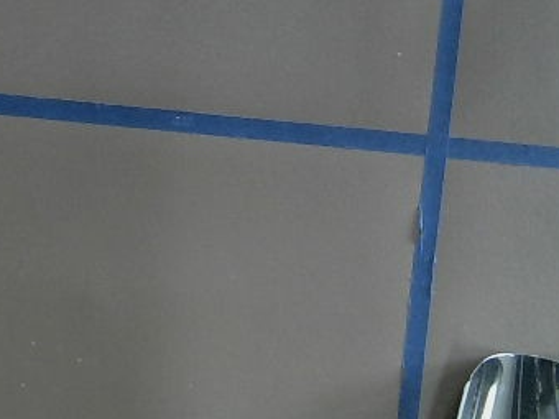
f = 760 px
How far away does the point at column 176, row 151 sit from the point where this was shot?
[A] 126.7 centimeters
[B] 54.3 centimeters
[C] 35.6 centimeters
[D] 83.0 centimeters
C
Please tell me the depth of the point at column 370, row 332 as seen from the camera.
[A] 35.8 centimeters
[B] 16.8 centimeters
A
If I drew a straight line from the point at column 370, row 332 to the point at column 507, row 0, how long would it be?
[A] 36.4 centimeters
[B] 16.7 centimeters
B
Guess how far the point at column 43, row 352 is from the lens.
[A] 49.3 centimeters
[B] 17.2 centimeters
[C] 24.4 centimeters
[D] 34.7 centimeters
D
Camera distance of the point at column 339, row 359?
[A] 64.2 centimeters
[B] 35.7 centimeters
B
Let me know the depth of the point at column 507, row 0.
[A] 37.0 centimeters
[B] 77.9 centimeters
A
